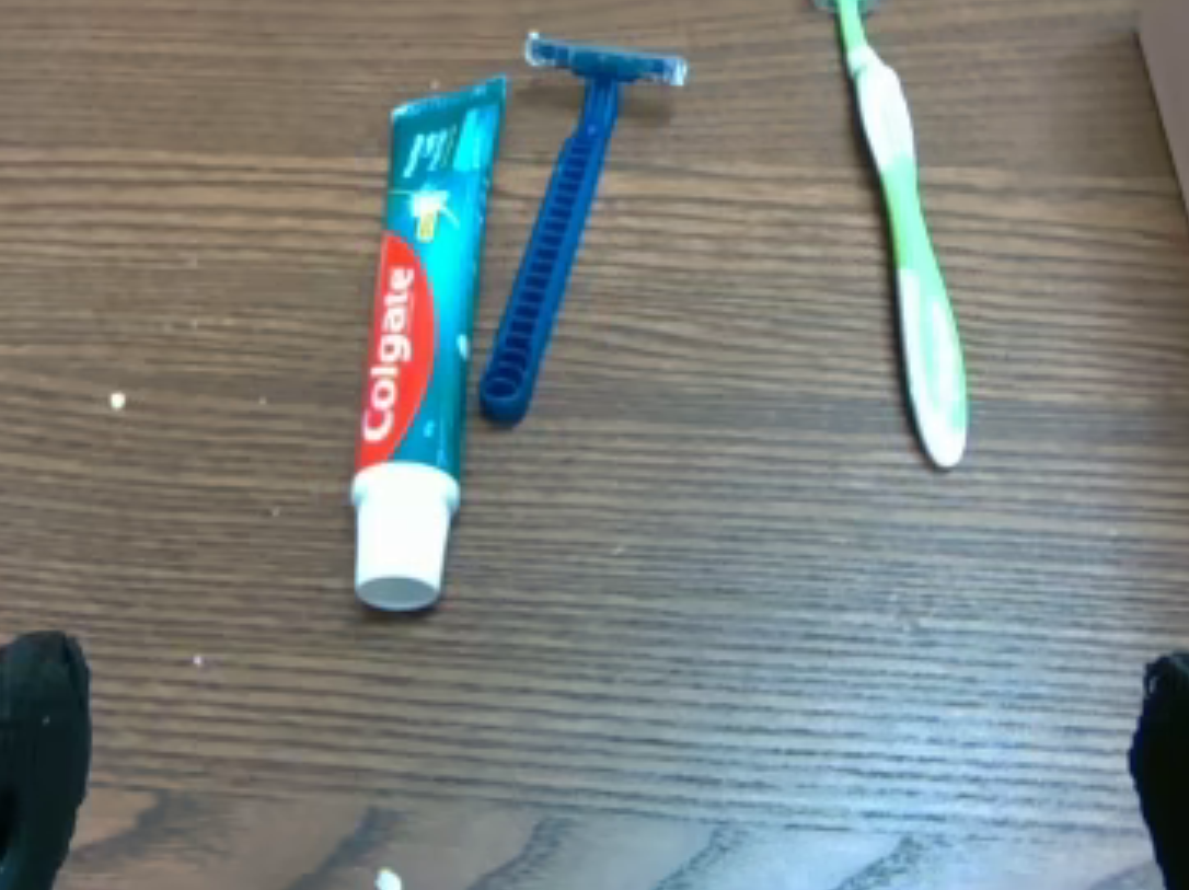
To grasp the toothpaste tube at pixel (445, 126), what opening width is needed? Roughly 2.0 cm.
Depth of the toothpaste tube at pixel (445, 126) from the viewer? It's 26.9 cm away.
